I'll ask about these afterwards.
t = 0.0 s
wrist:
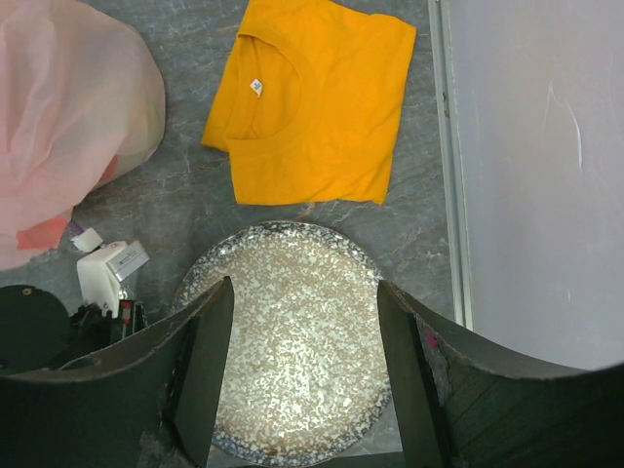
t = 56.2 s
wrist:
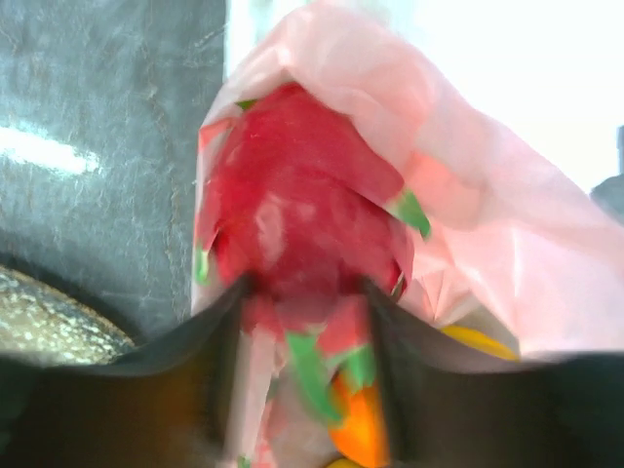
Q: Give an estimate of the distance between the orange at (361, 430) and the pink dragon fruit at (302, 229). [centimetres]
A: 18.1 cm
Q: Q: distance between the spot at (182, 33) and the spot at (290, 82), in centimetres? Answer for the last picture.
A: 6.2 cm
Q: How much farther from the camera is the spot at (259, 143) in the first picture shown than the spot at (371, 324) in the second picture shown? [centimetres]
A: 34.4 cm
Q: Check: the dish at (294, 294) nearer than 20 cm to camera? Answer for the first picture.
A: nope
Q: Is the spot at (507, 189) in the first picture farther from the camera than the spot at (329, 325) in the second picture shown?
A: yep
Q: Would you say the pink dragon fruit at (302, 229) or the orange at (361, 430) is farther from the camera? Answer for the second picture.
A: the orange
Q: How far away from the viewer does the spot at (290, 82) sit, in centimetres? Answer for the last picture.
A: 15.6 cm
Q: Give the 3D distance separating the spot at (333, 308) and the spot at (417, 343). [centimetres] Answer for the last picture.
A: 5.8 cm
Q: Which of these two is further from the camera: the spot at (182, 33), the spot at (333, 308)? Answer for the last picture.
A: the spot at (182, 33)
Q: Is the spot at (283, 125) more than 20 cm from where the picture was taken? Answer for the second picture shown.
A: nope
